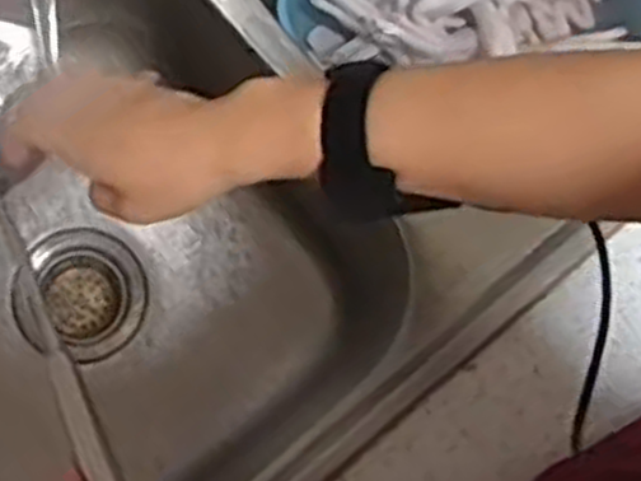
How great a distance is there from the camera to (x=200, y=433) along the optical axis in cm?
80.0

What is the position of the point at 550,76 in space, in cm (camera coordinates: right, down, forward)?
(8.9, -6.4, 41.4)

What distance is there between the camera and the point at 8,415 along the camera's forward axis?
0.744m

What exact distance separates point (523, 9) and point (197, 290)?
341 mm

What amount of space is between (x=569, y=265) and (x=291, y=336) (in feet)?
0.822

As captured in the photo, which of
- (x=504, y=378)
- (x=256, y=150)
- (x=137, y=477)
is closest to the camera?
(x=256, y=150)

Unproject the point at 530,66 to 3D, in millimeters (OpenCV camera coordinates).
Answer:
(83, -70, 423)

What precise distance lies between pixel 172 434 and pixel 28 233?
0.201 meters

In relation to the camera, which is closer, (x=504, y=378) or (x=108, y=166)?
(x=108, y=166)

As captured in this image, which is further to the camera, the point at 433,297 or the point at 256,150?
the point at 433,297

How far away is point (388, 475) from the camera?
24.65 inches

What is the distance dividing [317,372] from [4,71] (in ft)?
1.228

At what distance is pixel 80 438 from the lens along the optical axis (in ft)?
1.533

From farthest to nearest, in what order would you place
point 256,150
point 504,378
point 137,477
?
point 137,477
point 504,378
point 256,150

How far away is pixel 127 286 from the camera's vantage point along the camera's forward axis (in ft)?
2.736

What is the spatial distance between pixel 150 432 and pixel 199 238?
0.529 feet

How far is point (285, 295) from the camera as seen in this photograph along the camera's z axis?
2.695 feet

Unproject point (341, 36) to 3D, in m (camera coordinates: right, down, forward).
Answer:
(0.015, -0.159, 0.801)

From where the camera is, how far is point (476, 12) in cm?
81.6

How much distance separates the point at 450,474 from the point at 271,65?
287 millimetres

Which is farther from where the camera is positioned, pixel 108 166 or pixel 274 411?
pixel 274 411

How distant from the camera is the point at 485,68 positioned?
16.97 inches

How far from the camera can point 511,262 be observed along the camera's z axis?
652 mm
